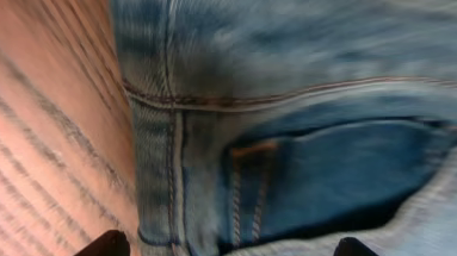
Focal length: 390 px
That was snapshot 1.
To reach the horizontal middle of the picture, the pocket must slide left.
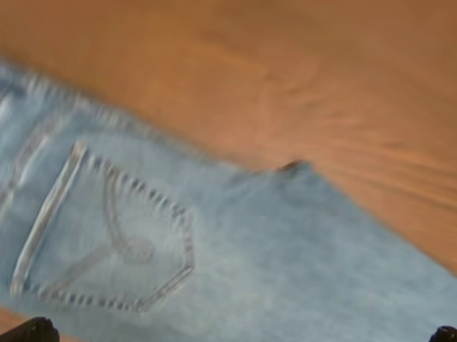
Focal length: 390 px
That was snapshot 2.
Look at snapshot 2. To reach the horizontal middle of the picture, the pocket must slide right.
